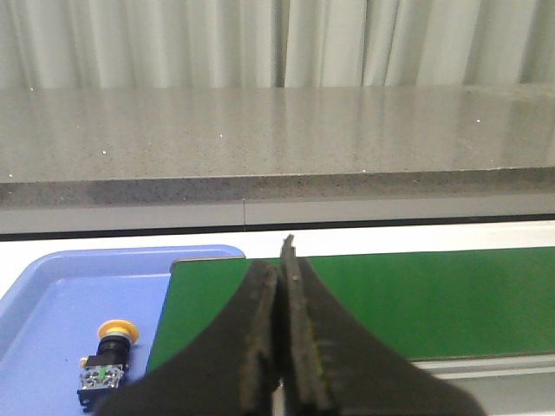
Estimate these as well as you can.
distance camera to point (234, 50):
118 centimetres
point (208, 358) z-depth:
7 centimetres
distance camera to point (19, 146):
73 centimetres
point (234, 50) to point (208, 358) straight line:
119 centimetres
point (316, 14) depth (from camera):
114 centimetres
